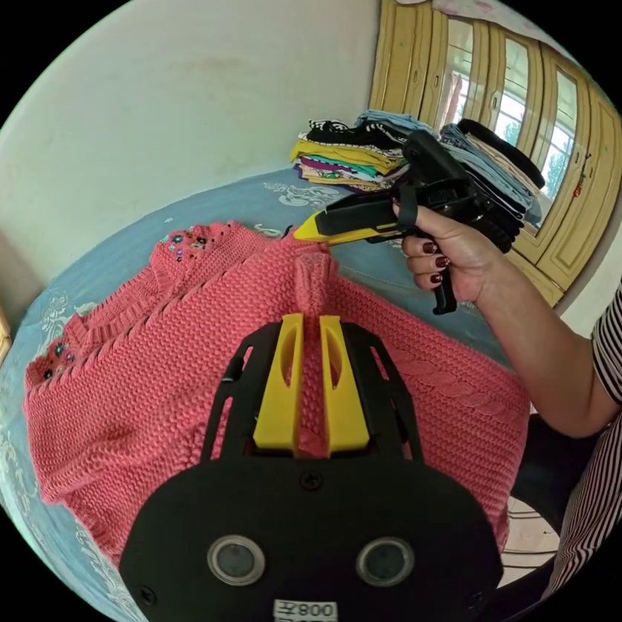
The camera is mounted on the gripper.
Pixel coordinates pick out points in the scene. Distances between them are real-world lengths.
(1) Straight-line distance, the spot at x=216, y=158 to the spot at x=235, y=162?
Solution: Close to 3.6 in.
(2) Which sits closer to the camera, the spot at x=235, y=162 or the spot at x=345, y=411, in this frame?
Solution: The spot at x=345, y=411.
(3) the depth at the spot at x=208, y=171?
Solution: Maybe 24.9 in.
